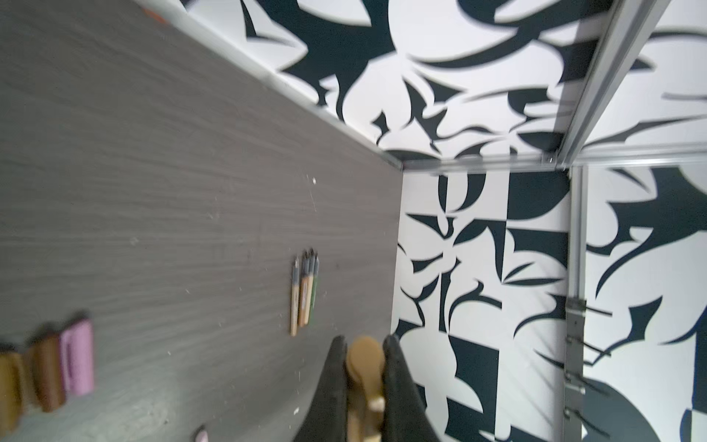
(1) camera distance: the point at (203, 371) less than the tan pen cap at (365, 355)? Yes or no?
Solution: No.
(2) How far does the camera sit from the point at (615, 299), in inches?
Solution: 21.9 inches.
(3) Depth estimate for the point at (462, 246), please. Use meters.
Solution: 0.742 meters.
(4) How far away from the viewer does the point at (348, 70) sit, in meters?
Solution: 0.385 meters.
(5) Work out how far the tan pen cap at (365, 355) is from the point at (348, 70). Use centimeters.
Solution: 39.4 centimeters.
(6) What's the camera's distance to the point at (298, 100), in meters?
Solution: 0.441 meters.
